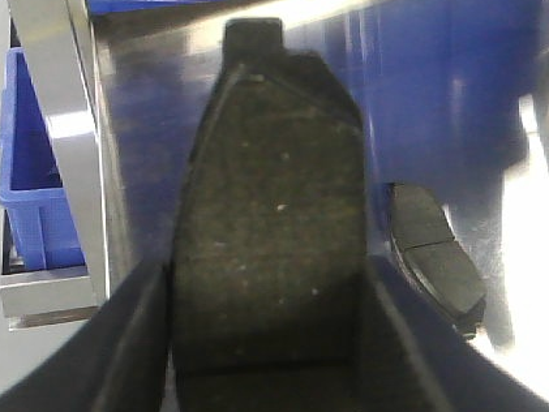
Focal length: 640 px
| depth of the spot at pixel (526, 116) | 49.3 cm |
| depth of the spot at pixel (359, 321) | 11.3 cm |
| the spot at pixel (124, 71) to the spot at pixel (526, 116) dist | 31.8 cm |
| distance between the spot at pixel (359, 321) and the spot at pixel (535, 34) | 53.9 cm |
